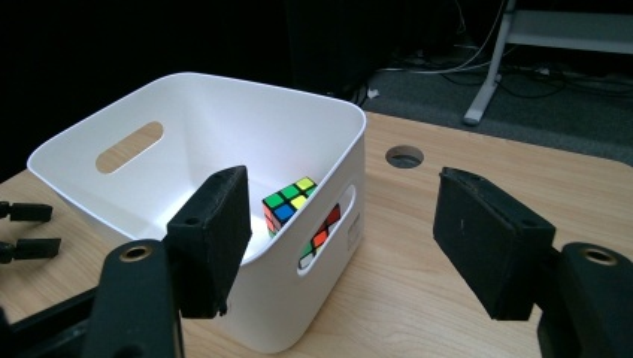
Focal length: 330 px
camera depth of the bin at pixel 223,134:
40 centimetres.
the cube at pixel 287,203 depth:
31 centimetres.
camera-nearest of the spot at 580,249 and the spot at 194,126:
The spot at 580,249.
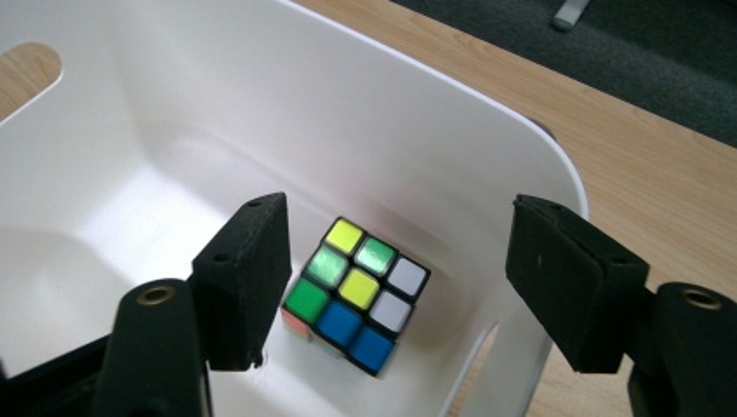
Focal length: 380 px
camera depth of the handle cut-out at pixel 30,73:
32 centimetres.
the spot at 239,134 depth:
26 centimetres.
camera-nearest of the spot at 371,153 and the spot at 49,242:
The spot at 371,153.
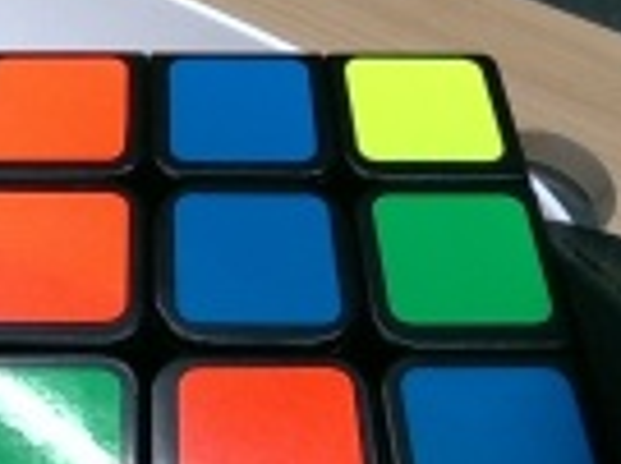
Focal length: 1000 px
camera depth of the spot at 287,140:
10 centimetres.
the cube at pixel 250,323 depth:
9 centimetres.
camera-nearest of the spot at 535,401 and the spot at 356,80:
The spot at 535,401.
